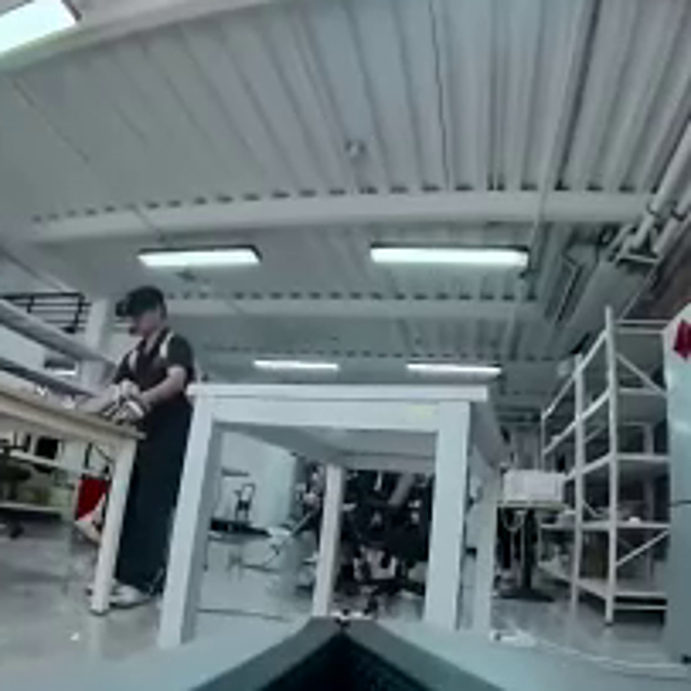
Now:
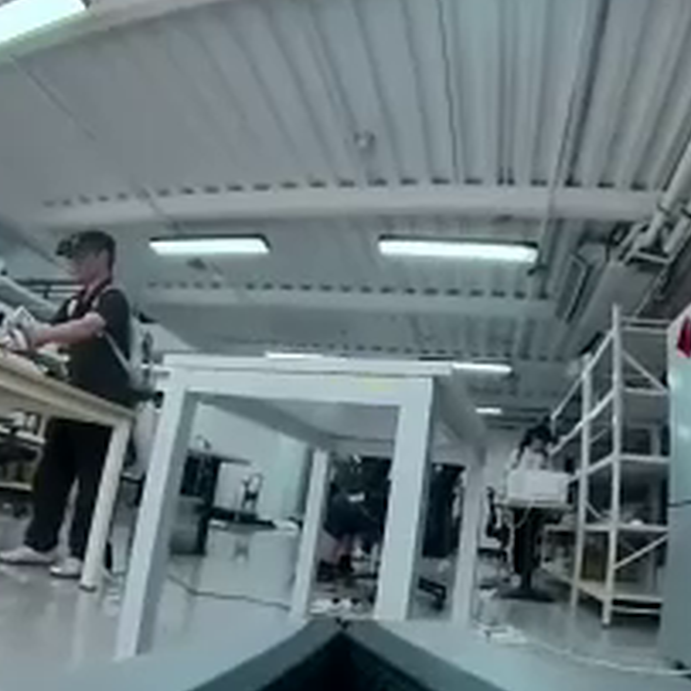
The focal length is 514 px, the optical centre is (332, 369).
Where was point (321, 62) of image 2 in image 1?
[312, 73]
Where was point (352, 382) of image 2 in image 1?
[375, 407]
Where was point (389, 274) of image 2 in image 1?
[379, 280]
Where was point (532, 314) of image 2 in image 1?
[521, 316]
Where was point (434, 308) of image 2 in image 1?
[423, 312]
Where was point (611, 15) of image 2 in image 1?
[601, 23]
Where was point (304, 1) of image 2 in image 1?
[298, 13]
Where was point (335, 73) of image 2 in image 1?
[326, 83]
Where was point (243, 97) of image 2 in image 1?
[233, 108]
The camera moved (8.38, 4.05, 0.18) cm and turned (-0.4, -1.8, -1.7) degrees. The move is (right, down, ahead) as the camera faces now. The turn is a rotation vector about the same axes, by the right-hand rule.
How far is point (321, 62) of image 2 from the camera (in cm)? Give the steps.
In image 1: (312, 73)
Lens distortion: too large to triangulate
Depth: about 263.2 cm
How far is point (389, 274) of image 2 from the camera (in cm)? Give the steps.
In image 1: (379, 280)
Lens distortion: small
Without the rotation = (379, 280) rotated by (0.4, 1.8, 1.7) degrees = (398, 278)
Shift in x = 398 - 389 = 9 px, too small to triangulate
Depth: about 477.9 cm
